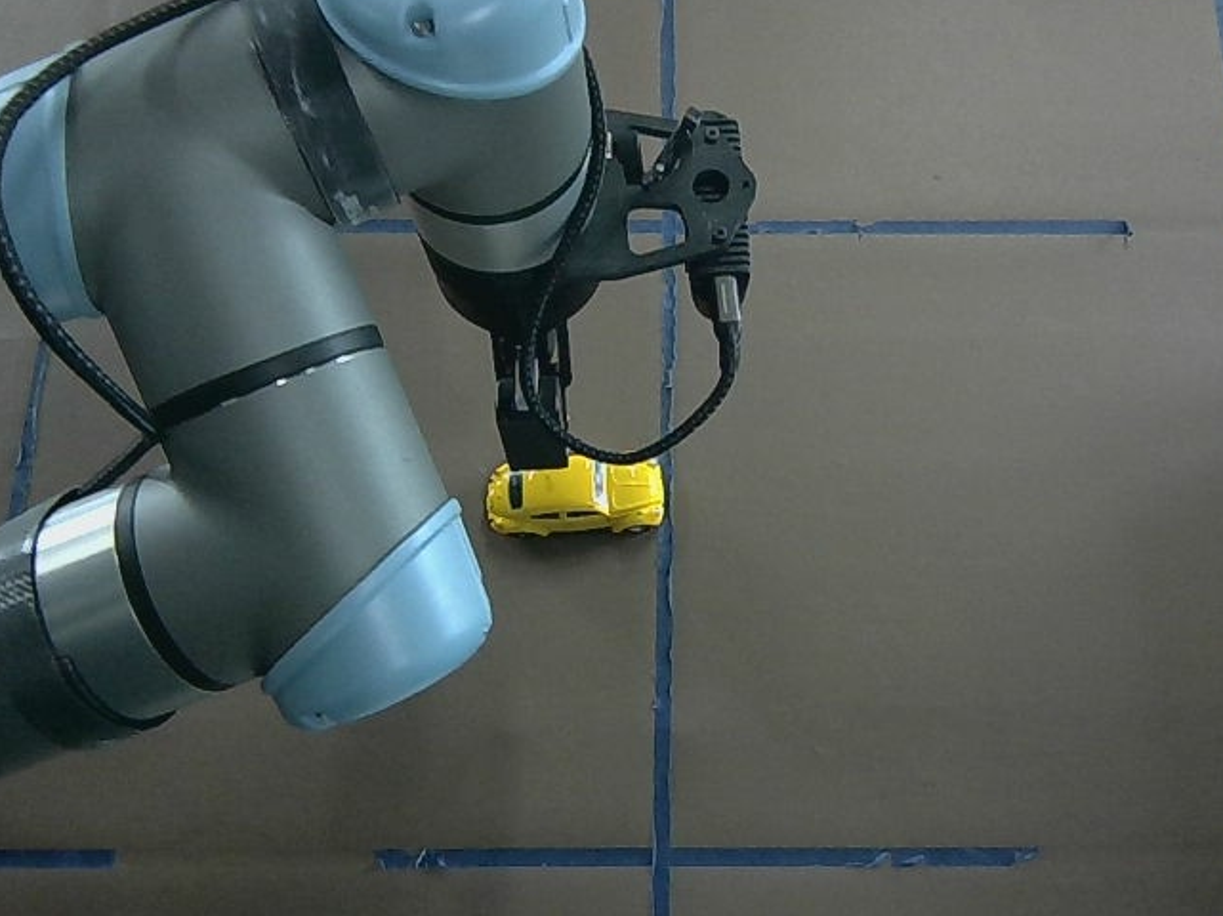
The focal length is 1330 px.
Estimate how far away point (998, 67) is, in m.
0.944
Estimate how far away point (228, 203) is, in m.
0.395
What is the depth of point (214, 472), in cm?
39.9
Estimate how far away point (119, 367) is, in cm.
85.9
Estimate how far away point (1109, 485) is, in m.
0.836
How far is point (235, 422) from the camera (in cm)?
39.5
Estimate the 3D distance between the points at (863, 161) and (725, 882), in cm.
47.8
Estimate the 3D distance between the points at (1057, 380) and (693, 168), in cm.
40.6
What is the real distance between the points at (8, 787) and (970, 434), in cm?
60.8
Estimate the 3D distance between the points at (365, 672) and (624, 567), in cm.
42.1
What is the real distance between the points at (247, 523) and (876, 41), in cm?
67.5
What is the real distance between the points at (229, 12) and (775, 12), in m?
0.621
